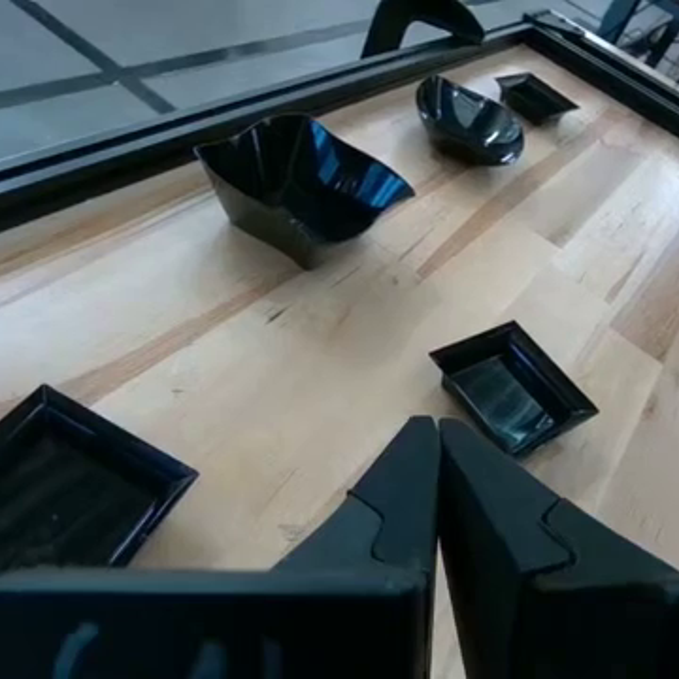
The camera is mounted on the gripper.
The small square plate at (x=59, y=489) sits 19.2cm from the camera.
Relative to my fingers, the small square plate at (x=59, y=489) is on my left.
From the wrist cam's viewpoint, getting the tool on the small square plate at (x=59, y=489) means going down.
